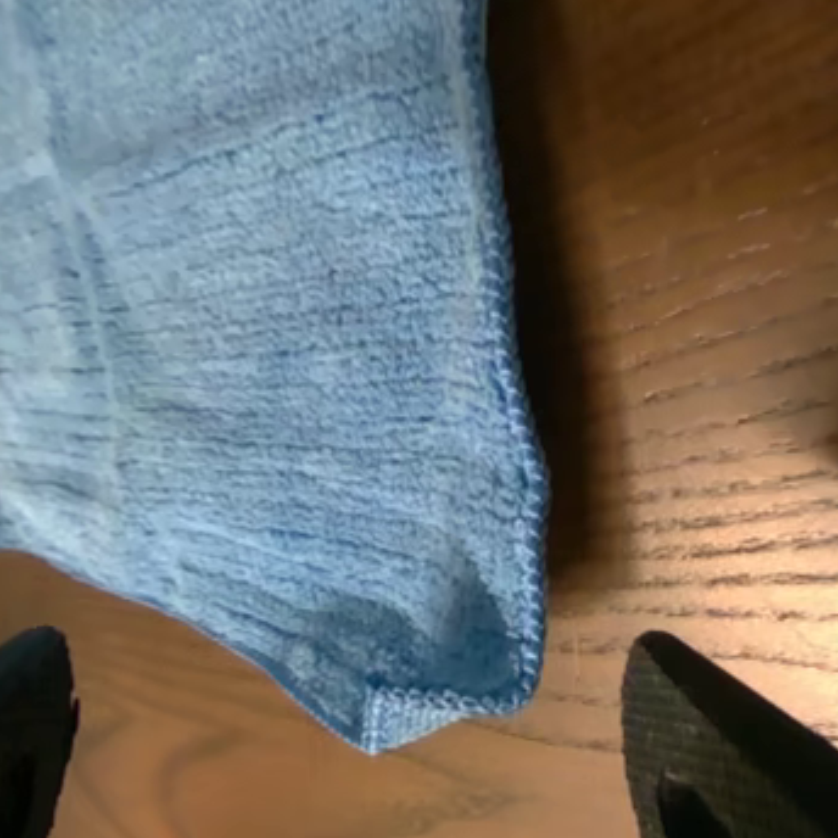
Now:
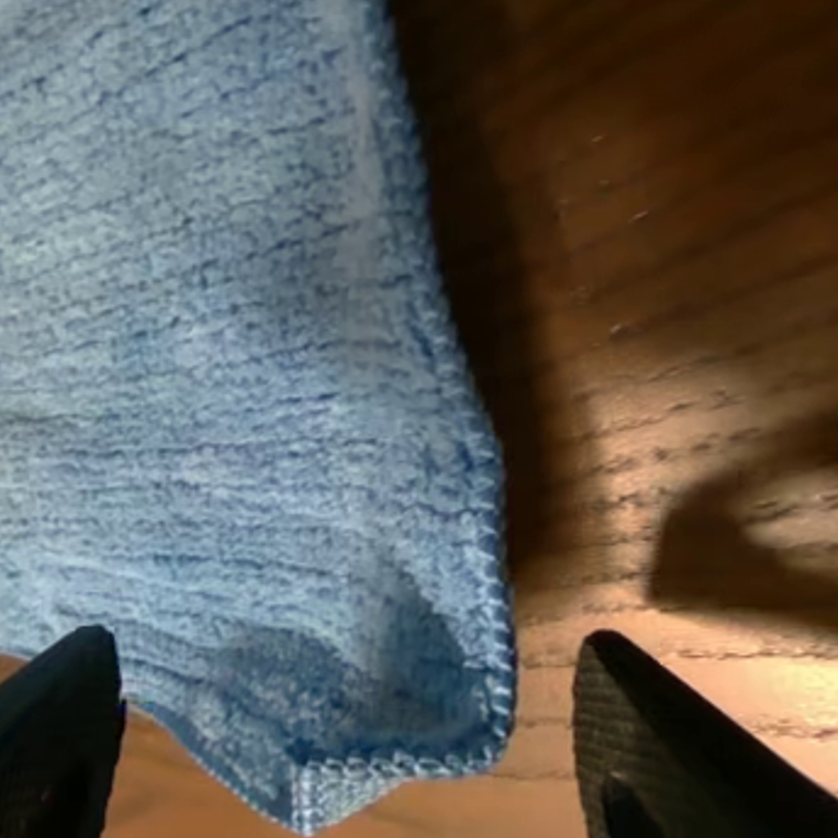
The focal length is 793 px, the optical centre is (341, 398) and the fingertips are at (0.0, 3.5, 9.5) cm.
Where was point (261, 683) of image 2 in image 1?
[347, 639]
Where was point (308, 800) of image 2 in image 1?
[376, 723]
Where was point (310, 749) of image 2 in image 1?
[382, 679]
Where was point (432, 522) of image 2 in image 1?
[493, 523]
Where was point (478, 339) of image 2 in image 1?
[539, 393]
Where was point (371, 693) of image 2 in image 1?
[433, 653]
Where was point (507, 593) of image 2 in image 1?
[543, 582]
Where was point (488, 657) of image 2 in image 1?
[524, 630]
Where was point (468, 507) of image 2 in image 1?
[521, 515]
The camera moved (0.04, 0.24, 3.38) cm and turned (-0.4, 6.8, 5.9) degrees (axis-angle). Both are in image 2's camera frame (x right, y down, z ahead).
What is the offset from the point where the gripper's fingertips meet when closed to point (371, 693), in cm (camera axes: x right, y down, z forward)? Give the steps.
In image 1: (433, 653)
Lens distortion: small
Corrected for the turn = (433, 653) rotated by (0.4, -6.8, -5.9) degrees = (364, 639)
Parallax in y = 639 - 693 = -54 px
Pixels from centre = 639 - 398 = 241 px
Depth = (focal length · move down - pixels from centre · move ahead) / parallax = (793 · 0.24 - 241 · 3.38) / (-54) = (190.32 - 814.58) / (-54) = -624.26 / (-54) = 11.6 cm
Right of the camera = (x - centre x) · depth / focal length = (371 - 341) · 11.6 / 793 = 0.4 cm
Down from the camera = (y - centre y) · depth / focal length = (693 - 398) · 11.6 / 793 = 4.3 cm
From the fingertips = (right, down, depth) - fingertips = (0.4, 4.3, 11.6) - (0.0, 3.5, 9.5) = (0.4, 0.8, 2.1) cm
Would the fingertips close on that exact spot? no
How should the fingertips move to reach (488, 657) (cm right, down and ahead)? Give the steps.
In image 1: (524, 630)
Lens distortion: small
Corrected for the turn = (524, 630) rotated by (0.4, -6.8, -5.9) degrees = (449, 604)
Parallax in y = 604 - 657 = -53 px
Pixels from centre = 604 - 398 = 206 px
Depth = (focal length · move down - pixels from centre · move ahead) / parallax = (793 · 0.24 - 206 · 3.38) / (-53) = (190.32 - 696.28) / (-53) = -505.96 / (-53) = 9.5 cm
Right of the camera = (x - centre x) · depth / focal length = (488 - 341) · 9.5 / 793 = 1.8 cm
Down from the camera = (y - centre y) · depth / focal length = (657 - 398) · 9.5 / 793 = 3.1 cm
From the fingertips = (right, down, depth) - fingertips = (1.8, 3.1, 9.5) - (0.0, 3.5, 9.5) = (1.8, -0.4, 0.0) cm
Would the fingertips close on that exact spot? yes
